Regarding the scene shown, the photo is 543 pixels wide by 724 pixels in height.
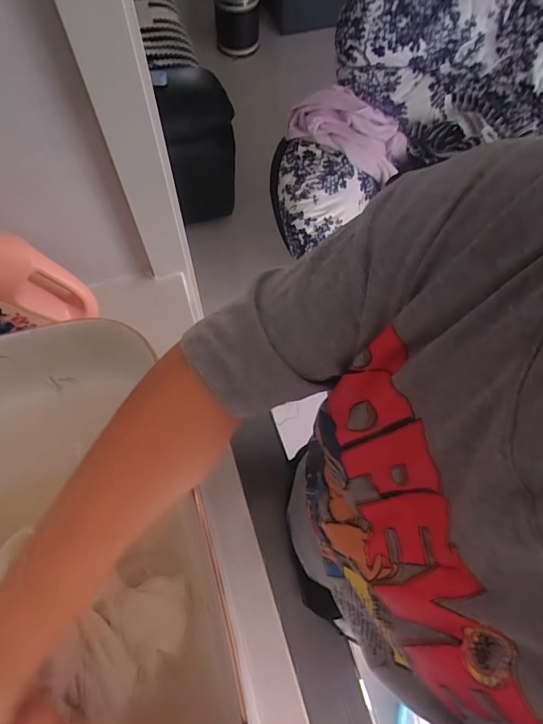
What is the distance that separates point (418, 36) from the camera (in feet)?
4.146

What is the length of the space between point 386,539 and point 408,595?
3.6 centimetres

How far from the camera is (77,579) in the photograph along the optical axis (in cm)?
29.1

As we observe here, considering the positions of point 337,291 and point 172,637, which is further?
point 172,637

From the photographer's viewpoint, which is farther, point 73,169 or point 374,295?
point 73,169

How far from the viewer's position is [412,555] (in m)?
0.282

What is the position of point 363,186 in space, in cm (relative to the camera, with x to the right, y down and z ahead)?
(27.0, -51.2, 128.0)

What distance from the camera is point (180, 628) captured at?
391 mm

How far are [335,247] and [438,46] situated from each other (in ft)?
4.464

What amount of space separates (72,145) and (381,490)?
17.43 inches

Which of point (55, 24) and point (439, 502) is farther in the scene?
point (55, 24)

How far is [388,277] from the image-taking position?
25.8 centimetres

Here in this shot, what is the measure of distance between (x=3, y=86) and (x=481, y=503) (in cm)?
48.5

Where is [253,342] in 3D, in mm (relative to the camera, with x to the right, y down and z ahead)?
(-13, -14, 319)

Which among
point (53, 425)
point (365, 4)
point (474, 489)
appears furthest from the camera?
point (365, 4)

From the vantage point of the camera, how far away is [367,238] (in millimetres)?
271

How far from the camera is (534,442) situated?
0.198 meters

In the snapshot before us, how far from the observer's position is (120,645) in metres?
0.364

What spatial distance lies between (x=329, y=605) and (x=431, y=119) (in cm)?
142.2

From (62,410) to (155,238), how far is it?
0.813ft

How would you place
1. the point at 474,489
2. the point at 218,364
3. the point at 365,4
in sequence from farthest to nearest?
the point at 365,4 → the point at 218,364 → the point at 474,489

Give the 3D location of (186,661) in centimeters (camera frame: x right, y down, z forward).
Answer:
(-7.4, 26.1, 38.3)

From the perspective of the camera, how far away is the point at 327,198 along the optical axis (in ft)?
4.010
